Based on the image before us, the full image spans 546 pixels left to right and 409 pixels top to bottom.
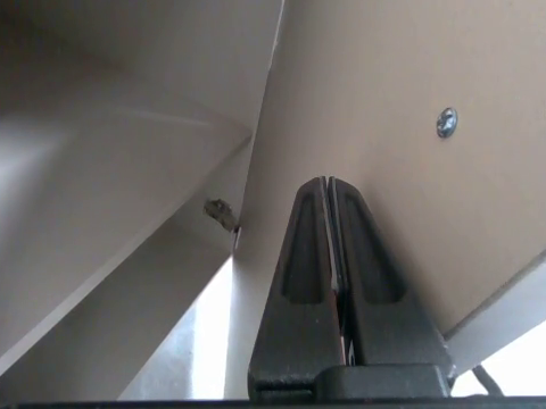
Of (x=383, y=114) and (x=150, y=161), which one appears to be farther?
(x=150, y=161)

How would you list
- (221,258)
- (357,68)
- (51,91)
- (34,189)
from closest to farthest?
(357,68)
(34,189)
(51,91)
(221,258)

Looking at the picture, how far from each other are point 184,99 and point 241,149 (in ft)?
0.359

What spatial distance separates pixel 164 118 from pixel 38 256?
23.5 centimetres

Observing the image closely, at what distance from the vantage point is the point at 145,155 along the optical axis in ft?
1.450

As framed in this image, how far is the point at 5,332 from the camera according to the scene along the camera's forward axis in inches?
11.11

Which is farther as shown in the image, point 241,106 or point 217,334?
point 217,334

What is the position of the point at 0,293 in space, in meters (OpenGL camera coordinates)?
(-0.212, -0.070, -0.301)

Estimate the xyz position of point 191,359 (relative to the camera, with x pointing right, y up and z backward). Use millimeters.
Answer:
(-146, -280, -676)

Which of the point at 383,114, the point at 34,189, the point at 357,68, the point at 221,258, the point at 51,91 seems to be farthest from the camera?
the point at 221,258

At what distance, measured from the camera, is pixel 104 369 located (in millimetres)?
521

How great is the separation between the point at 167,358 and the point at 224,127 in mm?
424

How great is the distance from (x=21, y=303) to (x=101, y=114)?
0.862 ft

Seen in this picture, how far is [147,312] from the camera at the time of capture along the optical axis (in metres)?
0.587

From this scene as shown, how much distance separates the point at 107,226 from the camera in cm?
36.6

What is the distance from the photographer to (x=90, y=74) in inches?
20.98

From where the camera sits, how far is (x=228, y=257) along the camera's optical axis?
2.204 ft

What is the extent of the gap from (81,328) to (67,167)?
26.5 cm

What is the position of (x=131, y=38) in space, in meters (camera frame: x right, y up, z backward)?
(-0.186, 0.221, -0.505)

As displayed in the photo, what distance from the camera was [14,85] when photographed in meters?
0.487

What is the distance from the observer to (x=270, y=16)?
415 millimetres

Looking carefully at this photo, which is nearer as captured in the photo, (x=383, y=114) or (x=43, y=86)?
(x=383, y=114)

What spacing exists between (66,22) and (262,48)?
0.296 metres
